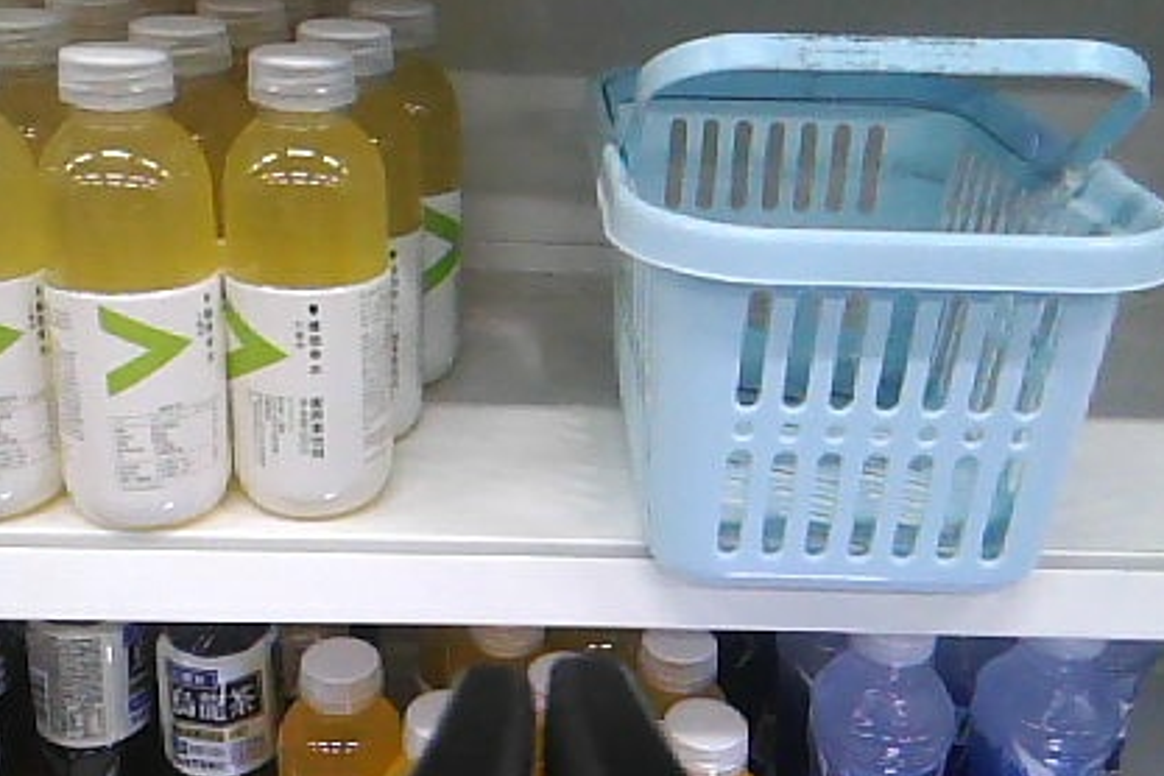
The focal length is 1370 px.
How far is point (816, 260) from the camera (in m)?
0.440
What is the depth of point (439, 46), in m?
0.809
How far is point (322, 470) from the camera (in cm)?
54.6
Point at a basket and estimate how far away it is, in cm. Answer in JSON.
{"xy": [875, 266], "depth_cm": 44.2}
